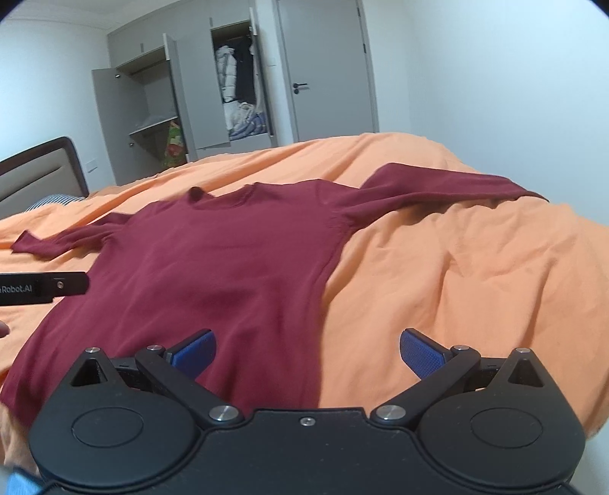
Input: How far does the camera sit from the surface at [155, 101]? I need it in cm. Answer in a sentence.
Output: The estimated depth of the surface at [155, 101] from the camera is 269.4 cm.
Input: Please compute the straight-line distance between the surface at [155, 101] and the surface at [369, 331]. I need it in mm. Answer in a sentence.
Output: Measured point to point, the surface at [155, 101] and the surface at [369, 331] are 3735 mm apart.
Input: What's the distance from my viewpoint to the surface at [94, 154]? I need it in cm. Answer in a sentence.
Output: The range from the camera to the surface at [94, 154] is 196.0 cm.
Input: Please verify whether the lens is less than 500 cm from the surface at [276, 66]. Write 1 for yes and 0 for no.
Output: 1
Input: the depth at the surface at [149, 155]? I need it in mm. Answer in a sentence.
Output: The estimated depth of the surface at [149, 155] from the camera is 2842 mm.
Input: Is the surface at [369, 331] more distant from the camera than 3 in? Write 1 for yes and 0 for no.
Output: 1
